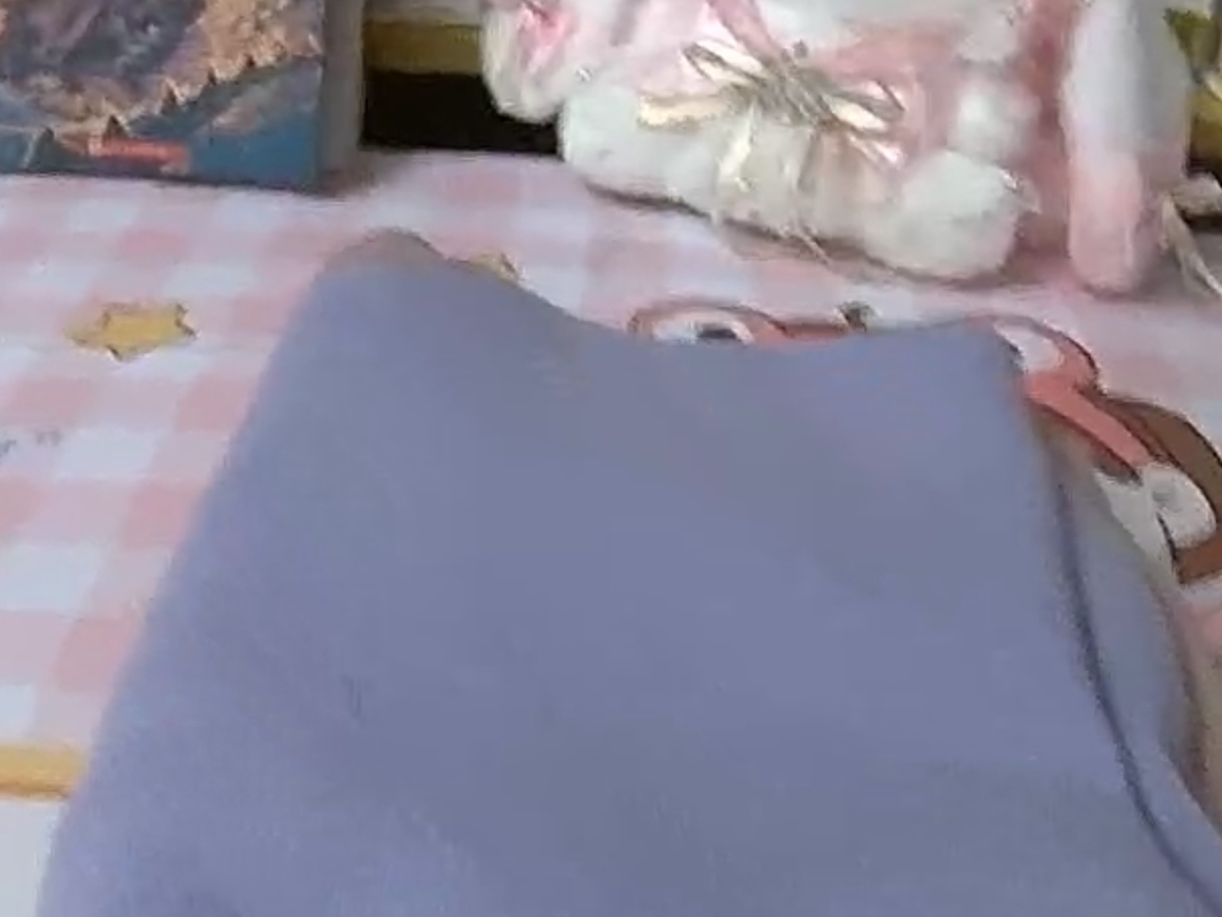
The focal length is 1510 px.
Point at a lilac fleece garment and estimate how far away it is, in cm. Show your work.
Position in the image: (633, 754)
Endpoints: (118, 694), (1217, 832)
Apparent span = √((1217 - 118)² + (832 - 694)²) = 1108 px
Actual span ≈ 17.0 cm
Distance from the camera = focal length · actual span / apparent span = 1510 · 17.0 / 1108 = 23.2 cm
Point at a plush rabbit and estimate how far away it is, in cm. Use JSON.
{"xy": [823, 7], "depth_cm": 43.8}
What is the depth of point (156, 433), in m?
0.38
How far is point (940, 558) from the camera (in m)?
0.26
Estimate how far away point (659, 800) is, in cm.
21.5
